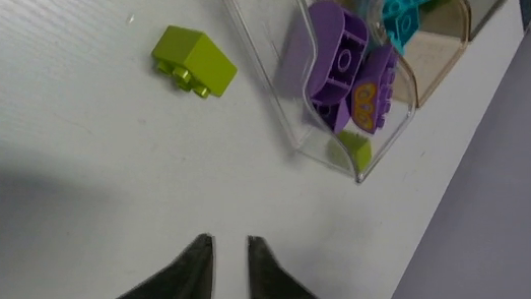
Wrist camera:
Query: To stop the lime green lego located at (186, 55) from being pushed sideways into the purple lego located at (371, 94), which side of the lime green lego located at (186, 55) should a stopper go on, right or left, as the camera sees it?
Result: right
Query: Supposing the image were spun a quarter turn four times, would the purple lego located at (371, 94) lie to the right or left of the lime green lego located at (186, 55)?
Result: right
